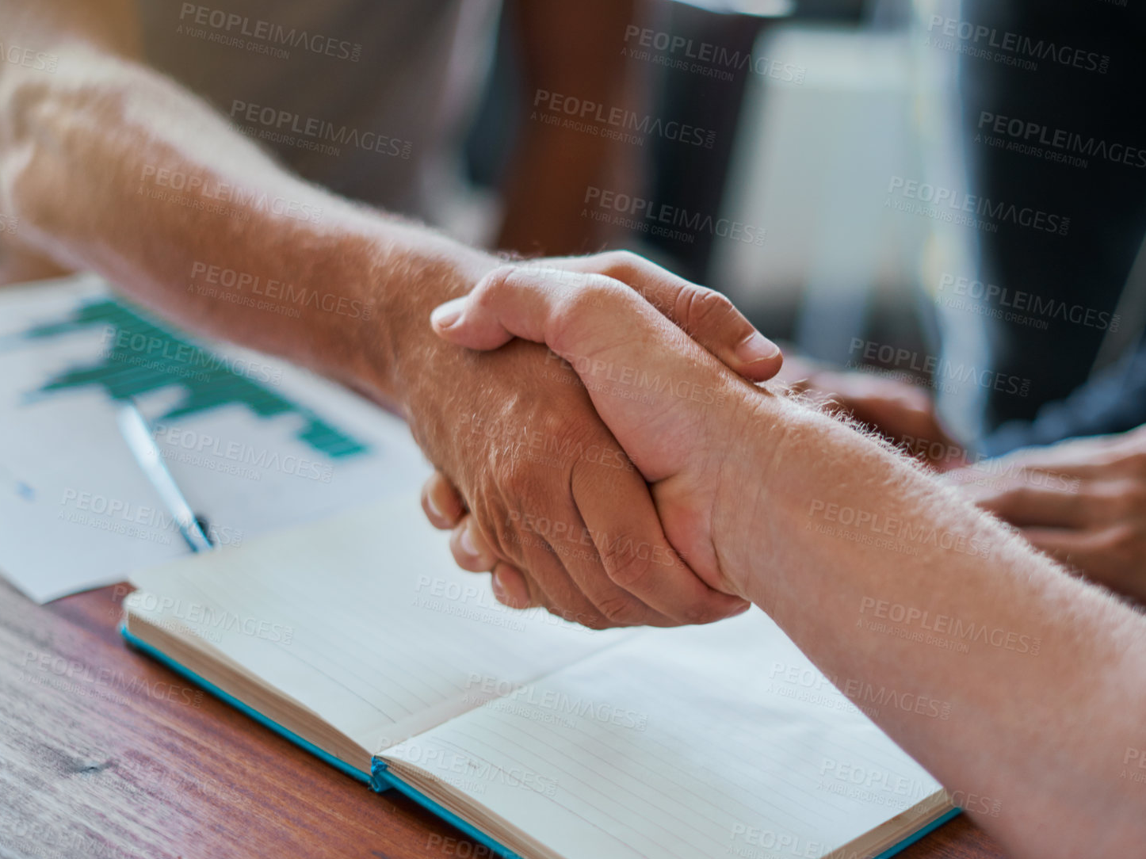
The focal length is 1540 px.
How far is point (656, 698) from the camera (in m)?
0.559
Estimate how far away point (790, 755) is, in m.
0.537
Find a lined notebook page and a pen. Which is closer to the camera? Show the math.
Lined notebook page: at (678, 765), depth ≈ 52.8 cm
Pen: at (160, 475), depth ≈ 68.4 cm
Compare the depths: 52.8 < 68.4
Closer to the camera: lined notebook page
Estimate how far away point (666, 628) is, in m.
0.607
